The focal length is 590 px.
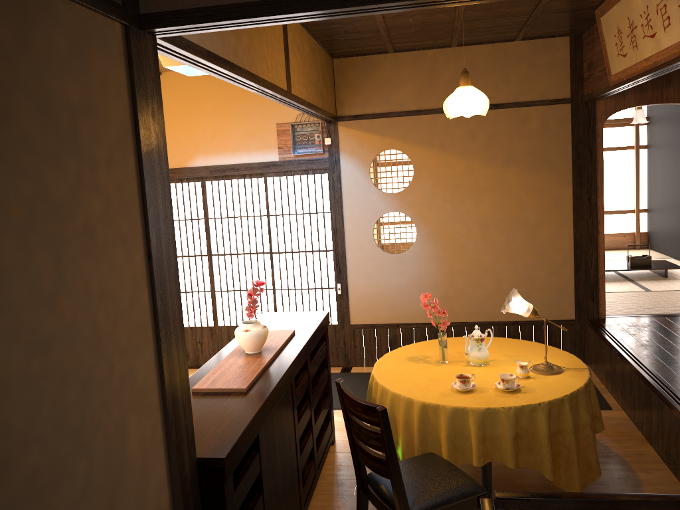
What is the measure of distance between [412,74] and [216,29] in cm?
387

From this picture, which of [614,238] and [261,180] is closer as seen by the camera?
[261,180]

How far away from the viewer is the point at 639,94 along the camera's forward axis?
17.1ft

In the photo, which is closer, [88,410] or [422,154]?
[88,410]

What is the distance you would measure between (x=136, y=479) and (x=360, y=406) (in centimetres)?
111

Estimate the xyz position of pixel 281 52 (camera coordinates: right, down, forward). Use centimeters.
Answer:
(-36, -115, 365)

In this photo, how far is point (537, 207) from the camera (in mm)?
5478

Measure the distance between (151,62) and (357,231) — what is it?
3968mm

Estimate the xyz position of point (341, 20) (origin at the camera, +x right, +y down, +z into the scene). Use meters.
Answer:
(0.01, -1.57, 4.25)

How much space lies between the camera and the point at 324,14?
1.81 metres

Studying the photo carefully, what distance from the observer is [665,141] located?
844 centimetres

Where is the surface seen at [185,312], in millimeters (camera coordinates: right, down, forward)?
(-2199, 1061, 8386)

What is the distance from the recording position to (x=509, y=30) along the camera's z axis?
16.2 feet

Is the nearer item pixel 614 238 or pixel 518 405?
pixel 518 405

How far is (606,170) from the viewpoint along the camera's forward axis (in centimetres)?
1326

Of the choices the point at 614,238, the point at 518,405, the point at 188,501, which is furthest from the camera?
the point at 614,238

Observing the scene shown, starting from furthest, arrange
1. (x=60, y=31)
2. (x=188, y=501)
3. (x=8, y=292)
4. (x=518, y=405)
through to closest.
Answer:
(x=518, y=405) > (x=188, y=501) > (x=60, y=31) > (x=8, y=292)

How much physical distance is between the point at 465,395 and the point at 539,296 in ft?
8.65

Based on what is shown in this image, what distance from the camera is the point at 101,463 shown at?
5.11ft

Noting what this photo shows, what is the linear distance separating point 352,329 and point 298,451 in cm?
269

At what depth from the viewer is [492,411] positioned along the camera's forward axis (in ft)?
10.0

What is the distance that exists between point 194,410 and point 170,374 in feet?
2.23

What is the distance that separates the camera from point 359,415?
263 centimetres
